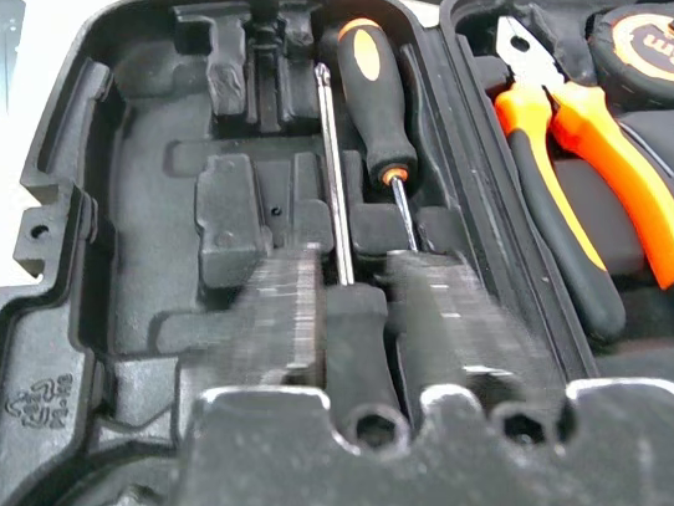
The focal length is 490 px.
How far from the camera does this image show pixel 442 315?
0.298 ft

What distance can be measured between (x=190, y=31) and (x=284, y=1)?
0.140 ft

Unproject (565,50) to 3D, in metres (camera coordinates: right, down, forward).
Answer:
(0.096, -0.085, 0.207)

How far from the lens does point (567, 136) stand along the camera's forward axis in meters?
0.186

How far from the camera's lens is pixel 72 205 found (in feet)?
0.480

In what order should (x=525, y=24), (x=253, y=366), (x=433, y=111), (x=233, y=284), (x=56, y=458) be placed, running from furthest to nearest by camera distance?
(x=525, y=24)
(x=433, y=111)
(x=233, y=284)
(x=56, y=458)
(x=253, y=366)

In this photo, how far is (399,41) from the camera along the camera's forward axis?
208mm

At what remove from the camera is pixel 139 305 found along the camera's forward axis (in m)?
0.154

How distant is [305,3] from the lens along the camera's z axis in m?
0.213

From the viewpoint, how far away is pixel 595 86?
7.81 inches

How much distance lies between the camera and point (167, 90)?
0.204 m

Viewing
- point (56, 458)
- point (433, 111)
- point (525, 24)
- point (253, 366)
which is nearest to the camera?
point (253, 366)

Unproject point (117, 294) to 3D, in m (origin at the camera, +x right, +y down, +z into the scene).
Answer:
(-0.071, 0.013, 0.156)

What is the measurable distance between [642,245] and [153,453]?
160 millimetres

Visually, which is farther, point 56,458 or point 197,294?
point 197,294

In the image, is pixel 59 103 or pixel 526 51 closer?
pixel 59 103

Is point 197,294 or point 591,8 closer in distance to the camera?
point 197,294

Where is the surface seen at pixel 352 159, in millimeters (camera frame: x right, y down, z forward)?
(6, -33, 174)

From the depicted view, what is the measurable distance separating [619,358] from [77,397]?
0.144 meters

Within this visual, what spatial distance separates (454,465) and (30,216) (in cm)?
14.2

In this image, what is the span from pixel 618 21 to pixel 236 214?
7.29 inches

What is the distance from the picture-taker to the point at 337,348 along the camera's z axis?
130 mm

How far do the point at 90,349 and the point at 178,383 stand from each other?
26 millimetres
